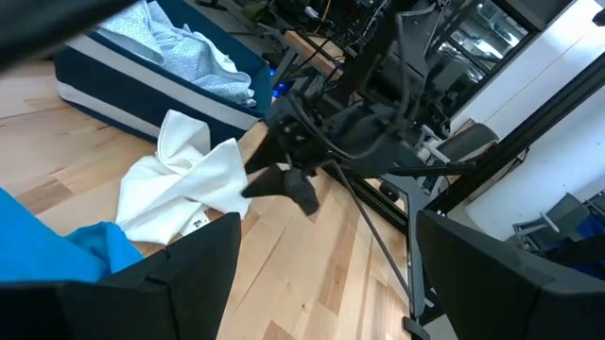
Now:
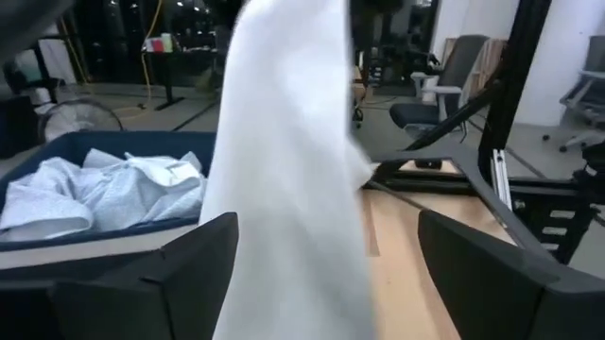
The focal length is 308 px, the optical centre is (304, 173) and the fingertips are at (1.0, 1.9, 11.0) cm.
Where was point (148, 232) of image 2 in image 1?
[198, 93]
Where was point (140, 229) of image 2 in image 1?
[194, 87]
